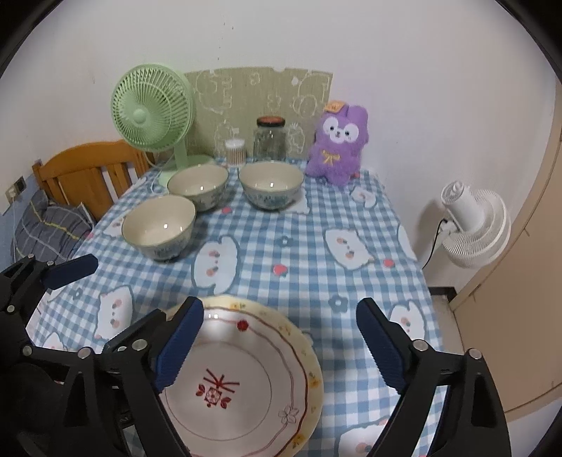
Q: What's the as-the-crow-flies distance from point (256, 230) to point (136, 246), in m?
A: 0.210 m
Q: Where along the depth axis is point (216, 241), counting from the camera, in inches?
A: 14.6 in
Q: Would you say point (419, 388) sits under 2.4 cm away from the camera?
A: no
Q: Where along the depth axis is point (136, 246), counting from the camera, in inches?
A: 10.0 in
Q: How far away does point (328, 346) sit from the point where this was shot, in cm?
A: 24.6 cm
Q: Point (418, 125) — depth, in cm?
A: 48.2 cm
